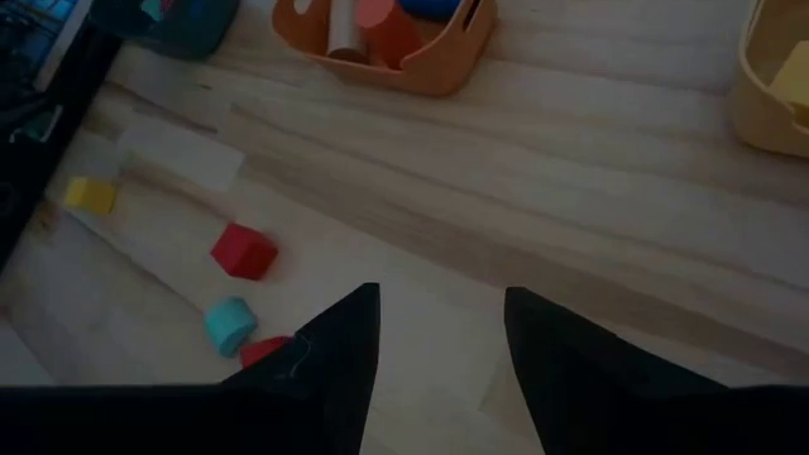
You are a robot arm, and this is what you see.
Determine if the yellow cube at pixel (91, 194) sits right or left of the red block at pixel (245, 252) in the picture.
Left
Check this for me: is the red block at pixel (245, 252) narrower than 1.7cm?
No
